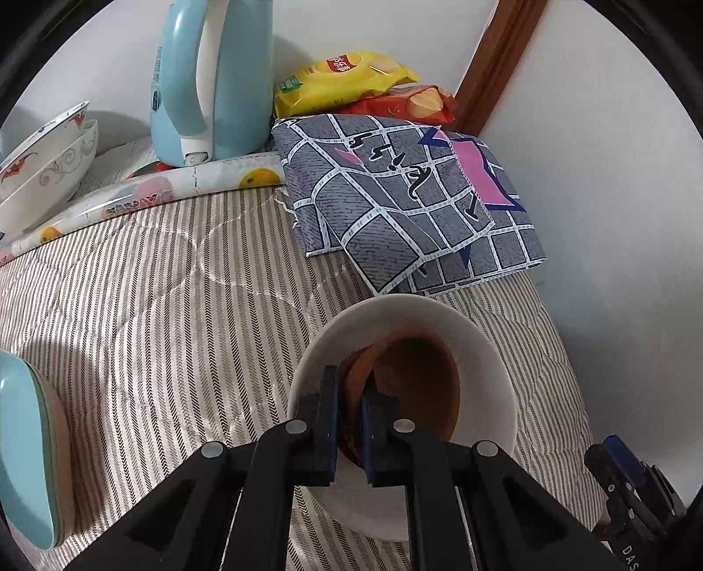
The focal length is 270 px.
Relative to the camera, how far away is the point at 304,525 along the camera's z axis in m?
0.118

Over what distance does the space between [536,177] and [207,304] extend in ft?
1.595

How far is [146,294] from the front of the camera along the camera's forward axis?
0.161 metres

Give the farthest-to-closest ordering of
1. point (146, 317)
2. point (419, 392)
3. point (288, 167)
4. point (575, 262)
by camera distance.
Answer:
1. point (575, 262)
2. point (288, 167)
3. point (146, 317)
4. point (419, 392)

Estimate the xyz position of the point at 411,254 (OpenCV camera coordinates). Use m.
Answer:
(0.038, -0.030, 0.155)

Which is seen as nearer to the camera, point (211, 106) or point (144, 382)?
point (144, 382)

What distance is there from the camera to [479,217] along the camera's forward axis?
0.238 meters

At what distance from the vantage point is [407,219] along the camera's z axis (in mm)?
183

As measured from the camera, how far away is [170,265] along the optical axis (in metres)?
0.177

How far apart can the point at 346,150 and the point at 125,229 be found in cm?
21.4

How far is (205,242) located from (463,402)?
0.221m

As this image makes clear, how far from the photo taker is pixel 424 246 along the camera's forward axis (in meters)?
0.166

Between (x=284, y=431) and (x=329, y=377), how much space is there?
0.116 feet

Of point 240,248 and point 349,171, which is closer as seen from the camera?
point 349,171

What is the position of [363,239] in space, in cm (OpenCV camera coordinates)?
(1.0, -4.1, 16.2)

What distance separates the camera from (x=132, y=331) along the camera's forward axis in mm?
146

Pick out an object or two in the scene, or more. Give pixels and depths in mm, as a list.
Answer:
- white bowl [483, 352]: 140 mm

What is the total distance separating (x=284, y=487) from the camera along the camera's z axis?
0.052 meters
